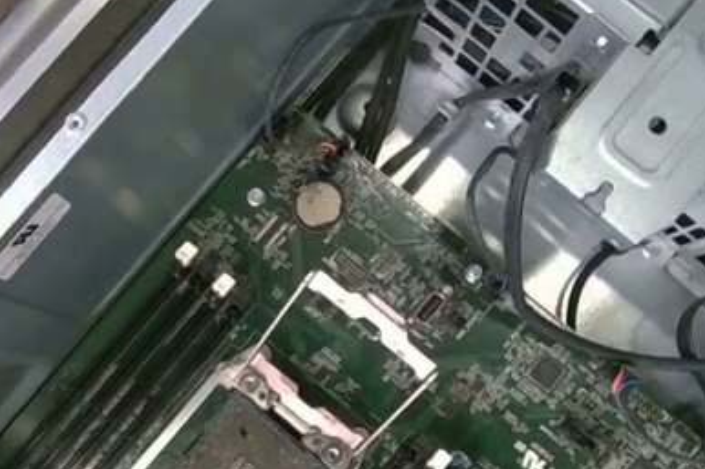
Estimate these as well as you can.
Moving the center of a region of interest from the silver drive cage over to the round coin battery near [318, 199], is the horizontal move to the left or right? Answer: left
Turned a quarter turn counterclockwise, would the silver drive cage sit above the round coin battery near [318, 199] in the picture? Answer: yes
